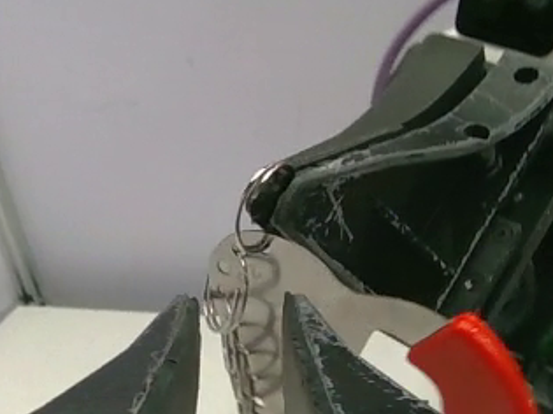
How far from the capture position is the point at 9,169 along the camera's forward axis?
0.959 metres

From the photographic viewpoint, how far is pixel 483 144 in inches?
8.02

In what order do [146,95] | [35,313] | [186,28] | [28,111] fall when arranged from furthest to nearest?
[35,313], [28,111], [146,95], [186,28]

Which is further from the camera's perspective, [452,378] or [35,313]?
[35,313]

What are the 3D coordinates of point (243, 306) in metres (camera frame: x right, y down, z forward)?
(-0.008, 0.024, 0.169)

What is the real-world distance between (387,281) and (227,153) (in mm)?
648

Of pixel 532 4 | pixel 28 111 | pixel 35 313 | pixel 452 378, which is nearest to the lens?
pixel 452 378

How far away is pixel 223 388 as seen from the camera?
761 millimetres

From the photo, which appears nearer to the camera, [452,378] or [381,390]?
[381,390]

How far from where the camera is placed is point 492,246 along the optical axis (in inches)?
8.59

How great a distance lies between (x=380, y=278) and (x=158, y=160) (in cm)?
70.1

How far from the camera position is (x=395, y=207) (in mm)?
196

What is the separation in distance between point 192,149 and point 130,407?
781mm

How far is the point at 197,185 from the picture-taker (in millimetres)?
875

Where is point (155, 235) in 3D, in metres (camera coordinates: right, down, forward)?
(-0.166, 0.040, 0.934)

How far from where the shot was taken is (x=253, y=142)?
821 millimetres

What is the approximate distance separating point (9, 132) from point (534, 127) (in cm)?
84.0

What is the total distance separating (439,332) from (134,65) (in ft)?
2.343

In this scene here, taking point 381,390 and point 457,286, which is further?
point 457,286

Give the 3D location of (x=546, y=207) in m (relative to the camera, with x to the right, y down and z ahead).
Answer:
(0.088, 0.000, 0.228)

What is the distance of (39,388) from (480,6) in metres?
0.718

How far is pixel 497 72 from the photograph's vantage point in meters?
0.227

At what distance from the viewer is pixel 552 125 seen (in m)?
0.226
